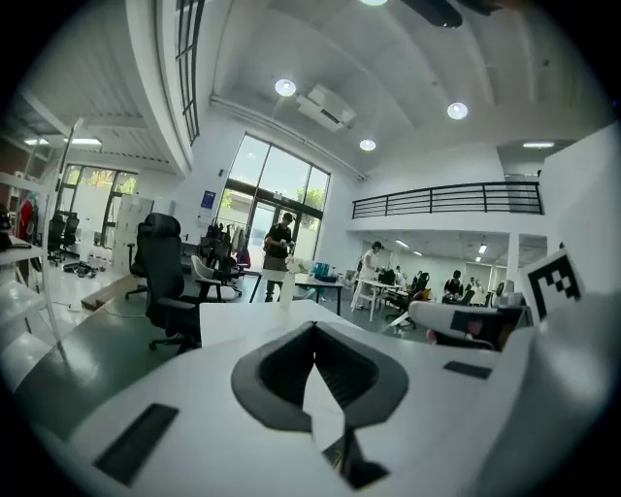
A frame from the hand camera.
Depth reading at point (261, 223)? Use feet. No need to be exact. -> 14 ft
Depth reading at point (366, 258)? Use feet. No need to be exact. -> 11 ft
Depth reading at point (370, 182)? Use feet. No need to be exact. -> 18 ft
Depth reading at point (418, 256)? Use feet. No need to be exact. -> 19 ft
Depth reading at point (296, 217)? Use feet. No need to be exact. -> 16 ft
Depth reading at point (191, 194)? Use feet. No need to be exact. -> 10 ft
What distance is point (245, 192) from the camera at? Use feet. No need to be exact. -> 13 ft
